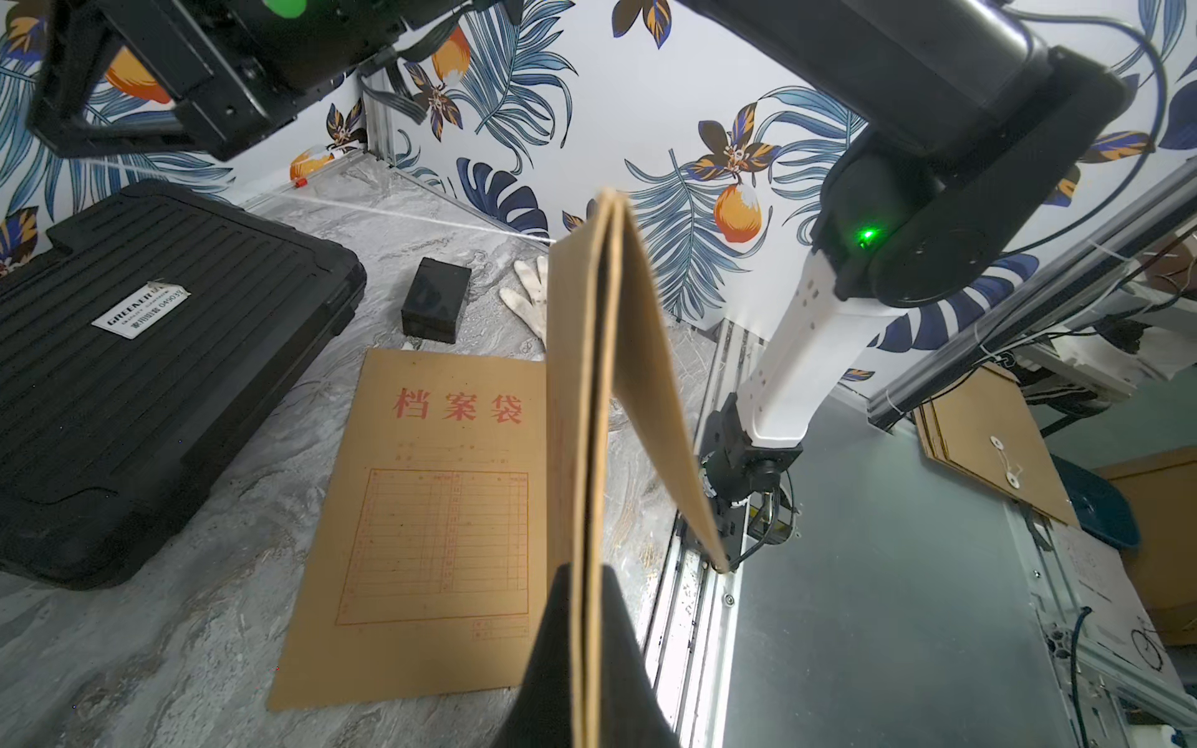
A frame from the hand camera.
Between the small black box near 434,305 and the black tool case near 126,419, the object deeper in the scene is the small black box.
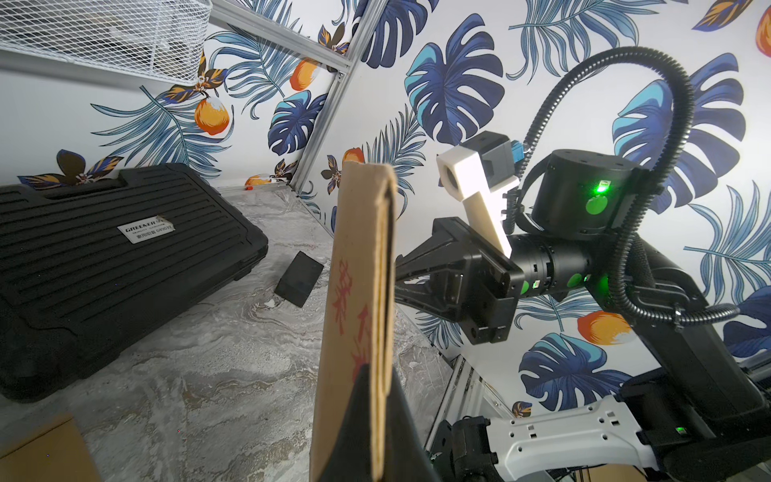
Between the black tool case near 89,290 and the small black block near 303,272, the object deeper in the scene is the small black block.
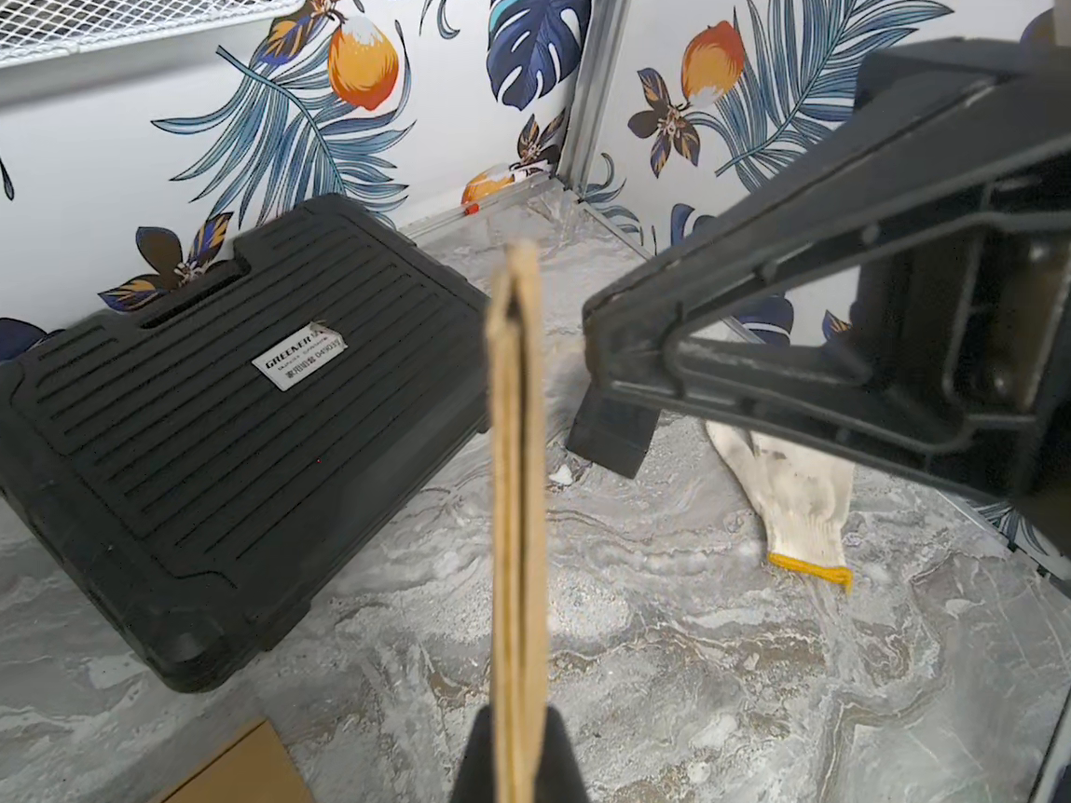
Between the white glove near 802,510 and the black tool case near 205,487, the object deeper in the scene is the white glove.
